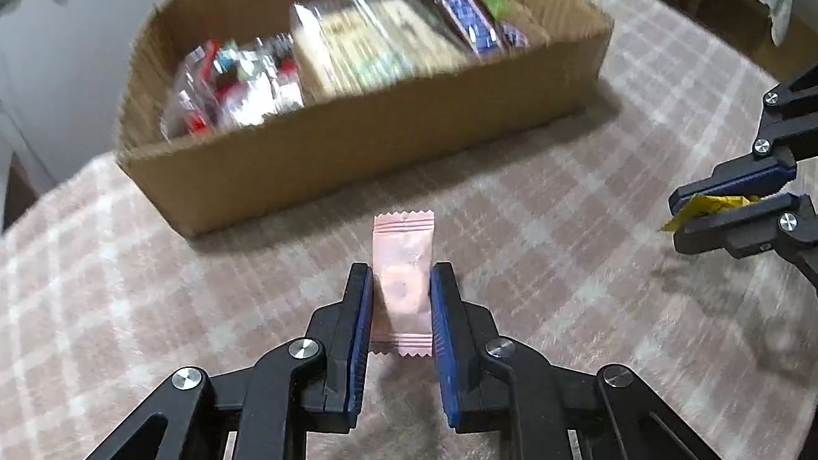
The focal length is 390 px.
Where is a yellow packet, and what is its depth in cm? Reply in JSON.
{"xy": [702, 203], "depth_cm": 11.4}
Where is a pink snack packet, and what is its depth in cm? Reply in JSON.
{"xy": [403, 235], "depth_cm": 13.1}
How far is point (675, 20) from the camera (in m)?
0.315
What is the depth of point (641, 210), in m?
0.177
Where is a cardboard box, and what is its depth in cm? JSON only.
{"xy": [212, 181], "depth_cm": 14.7}
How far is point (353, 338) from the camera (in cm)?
8.4
